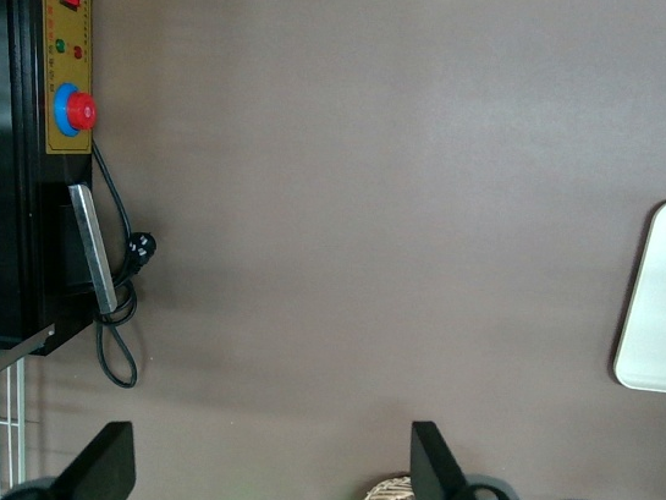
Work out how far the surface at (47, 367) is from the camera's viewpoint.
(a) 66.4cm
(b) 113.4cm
(a)
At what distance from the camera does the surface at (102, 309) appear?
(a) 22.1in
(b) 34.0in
(a)
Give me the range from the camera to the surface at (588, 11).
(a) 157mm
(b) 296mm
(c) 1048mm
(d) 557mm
(d)
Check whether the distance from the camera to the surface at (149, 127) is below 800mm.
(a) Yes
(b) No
(a)
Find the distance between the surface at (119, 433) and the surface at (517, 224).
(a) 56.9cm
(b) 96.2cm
(a)
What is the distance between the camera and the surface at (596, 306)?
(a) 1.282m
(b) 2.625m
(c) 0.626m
(c)
